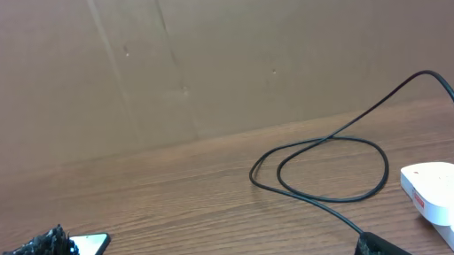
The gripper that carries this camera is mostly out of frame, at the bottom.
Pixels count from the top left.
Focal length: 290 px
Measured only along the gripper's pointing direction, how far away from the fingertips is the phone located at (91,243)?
23.5 centimeters.

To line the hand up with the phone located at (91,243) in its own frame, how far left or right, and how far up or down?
17.8 centimeters to the left and 23.1 centimeters down.

